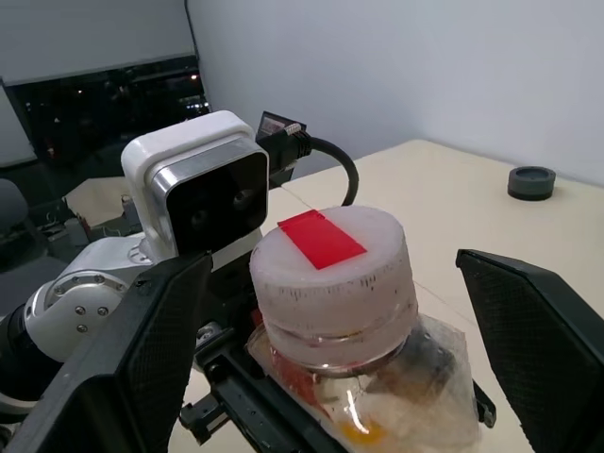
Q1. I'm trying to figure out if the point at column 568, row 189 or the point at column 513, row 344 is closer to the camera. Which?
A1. The point at column 513, row 344.

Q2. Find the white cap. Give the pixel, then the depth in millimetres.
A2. column 333, row 283, 88 millimeters

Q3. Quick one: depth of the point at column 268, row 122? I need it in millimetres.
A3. 1010 millimeters.

